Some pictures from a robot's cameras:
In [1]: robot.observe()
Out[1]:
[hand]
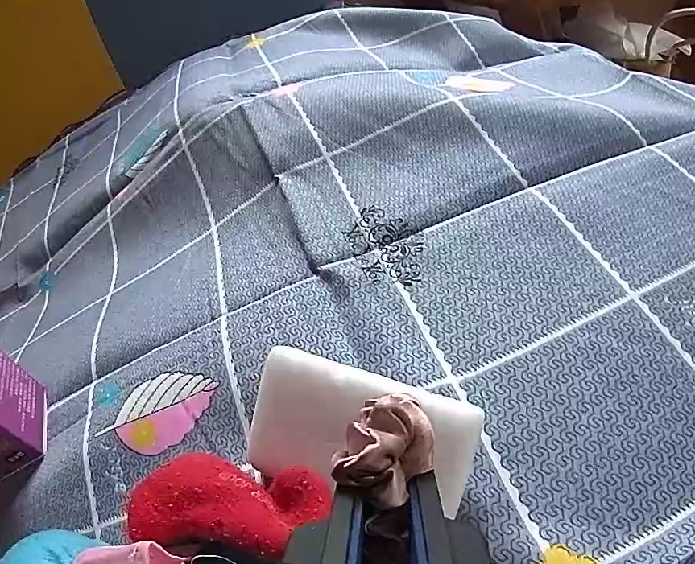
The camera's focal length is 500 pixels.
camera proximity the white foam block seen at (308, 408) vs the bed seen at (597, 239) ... the white foam block
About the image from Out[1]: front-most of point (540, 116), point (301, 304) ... point (301, 304)
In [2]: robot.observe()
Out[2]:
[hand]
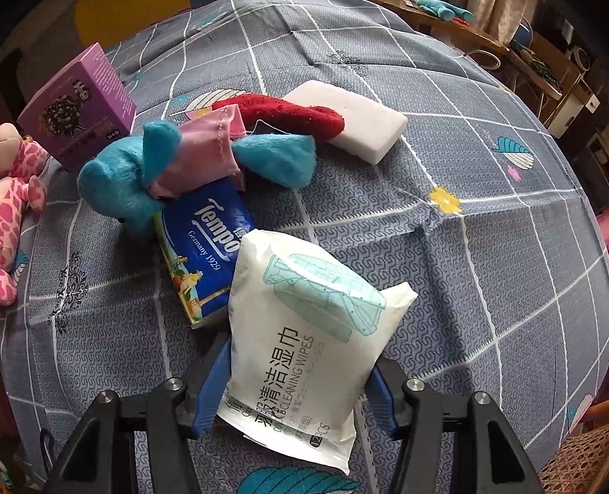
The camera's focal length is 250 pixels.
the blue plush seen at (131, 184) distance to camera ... 110 mm
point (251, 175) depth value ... 168 mm
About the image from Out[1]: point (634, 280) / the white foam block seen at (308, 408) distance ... 179 mm
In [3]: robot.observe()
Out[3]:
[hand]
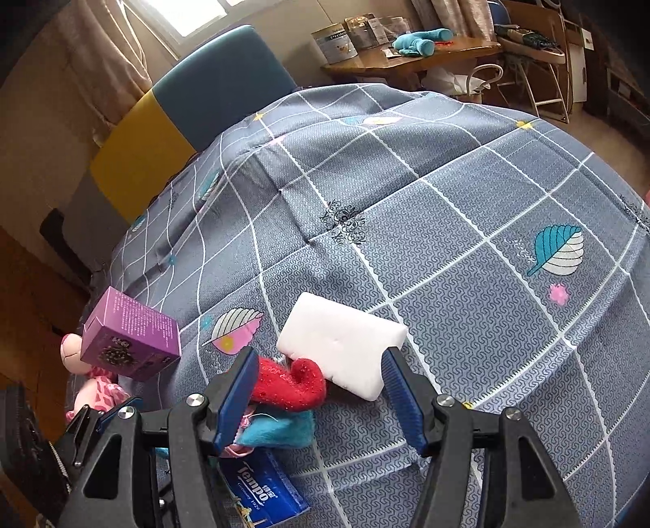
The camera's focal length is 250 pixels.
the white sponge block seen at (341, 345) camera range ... 177 mm
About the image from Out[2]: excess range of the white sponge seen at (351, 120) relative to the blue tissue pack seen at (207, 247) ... 45 mm
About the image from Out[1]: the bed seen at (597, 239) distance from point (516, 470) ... 146 mm
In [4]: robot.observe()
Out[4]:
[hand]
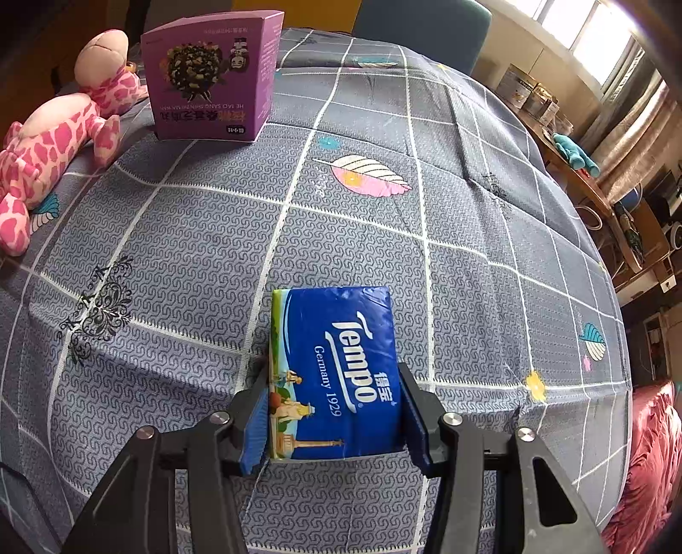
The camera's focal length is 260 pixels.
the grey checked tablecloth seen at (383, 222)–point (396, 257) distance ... 31 mm
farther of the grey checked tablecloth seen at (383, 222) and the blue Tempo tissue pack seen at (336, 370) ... the grey checked tablecloth
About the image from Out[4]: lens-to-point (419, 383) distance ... 138 mm
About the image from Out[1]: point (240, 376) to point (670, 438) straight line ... 217 mm
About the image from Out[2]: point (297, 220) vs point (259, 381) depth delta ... 57 mm
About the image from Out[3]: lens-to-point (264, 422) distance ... 150 mm
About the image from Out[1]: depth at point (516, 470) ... 184 mm
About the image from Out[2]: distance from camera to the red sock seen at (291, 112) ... 129 mm
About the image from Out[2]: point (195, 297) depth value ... 109 mm
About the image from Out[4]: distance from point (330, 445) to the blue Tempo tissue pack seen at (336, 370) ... 30 mm
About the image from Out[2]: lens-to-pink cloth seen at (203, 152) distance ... 108 mm
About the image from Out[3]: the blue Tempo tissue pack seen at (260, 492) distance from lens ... 136 mm
